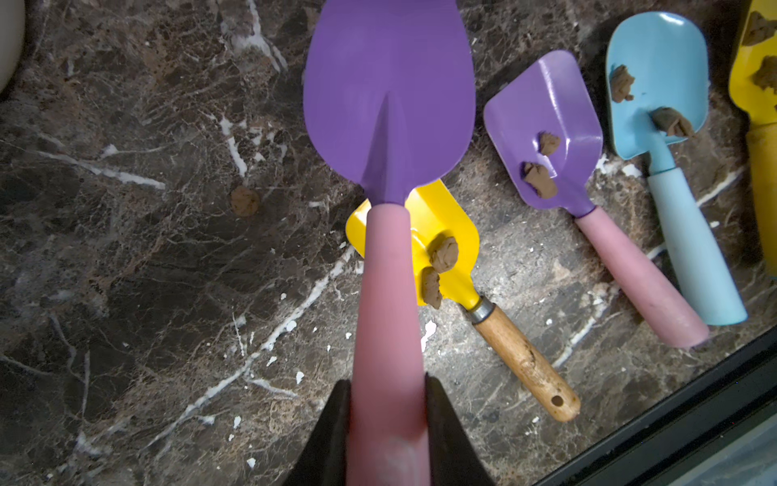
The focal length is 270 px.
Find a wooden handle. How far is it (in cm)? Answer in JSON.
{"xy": [497, 329], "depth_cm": 18.0}
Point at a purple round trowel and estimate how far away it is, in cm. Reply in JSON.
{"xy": [543, 103], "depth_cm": 18.3}
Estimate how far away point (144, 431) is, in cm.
19.5
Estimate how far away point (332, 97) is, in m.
0.11
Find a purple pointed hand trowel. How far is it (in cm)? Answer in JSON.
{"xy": [389, 73], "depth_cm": 11.2}
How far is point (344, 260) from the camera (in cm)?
19.5
